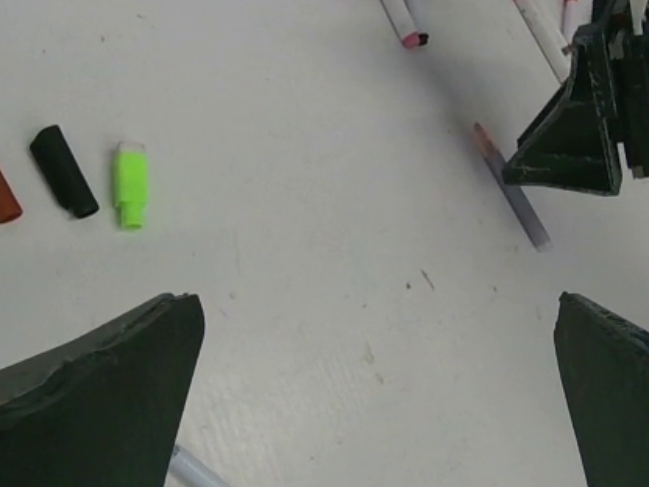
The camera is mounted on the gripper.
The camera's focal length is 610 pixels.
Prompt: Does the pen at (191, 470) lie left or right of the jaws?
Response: Left.

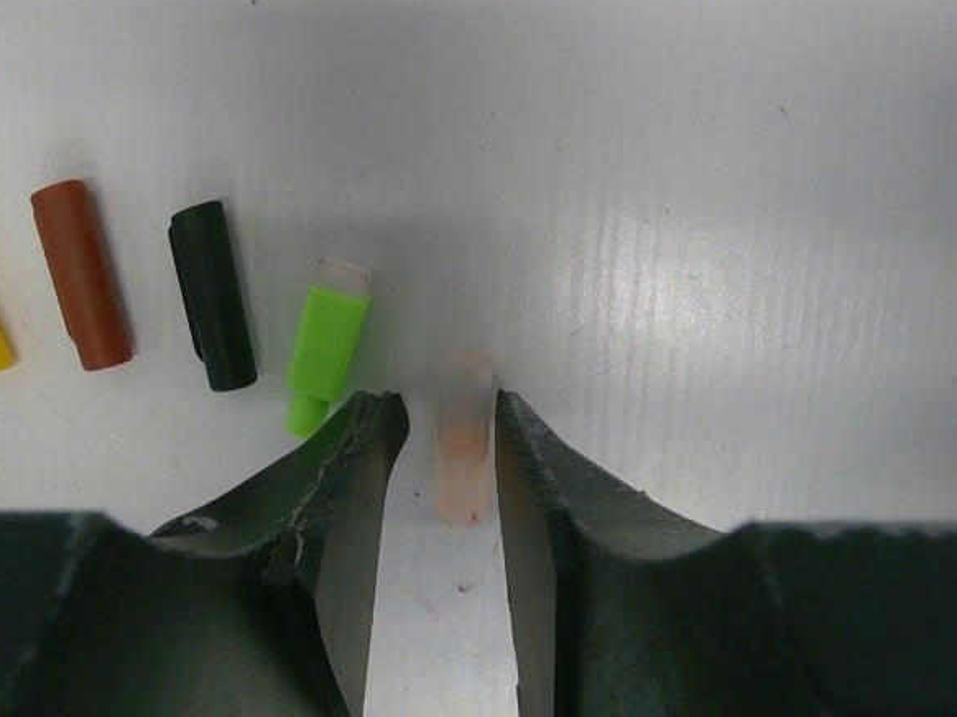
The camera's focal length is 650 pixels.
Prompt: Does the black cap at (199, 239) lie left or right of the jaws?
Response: Left.

